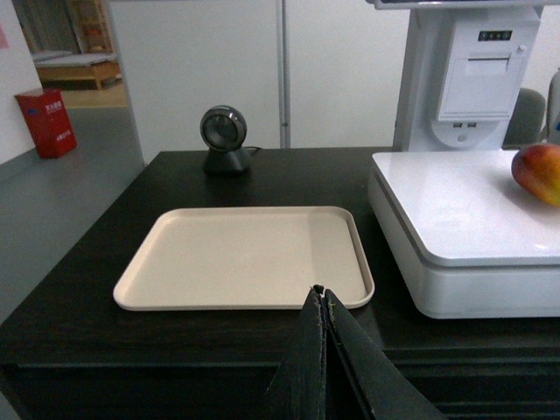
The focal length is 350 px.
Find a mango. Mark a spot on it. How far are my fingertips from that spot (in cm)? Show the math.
Where the fingertips would meet: pixel (318, 297), depth: about 10.0 cm
Mango: pixel (539, 173), depth: about 39.3 cm
Forward = object depth - fingertip depth = 39.3 - 10.0 = 29.3 cm
Right of the fingertips: about 27.4 cm
Down from the fingertips: about -7.3 cm
Total distance = sqrt(forward^2 + right^2 + down^2) = sqrt(29.3^2 + 27.4^2 + (-7.3)^2) = 40.8 cm
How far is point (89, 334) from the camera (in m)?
0.378
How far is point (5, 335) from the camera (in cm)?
37.9
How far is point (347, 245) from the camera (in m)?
0.494
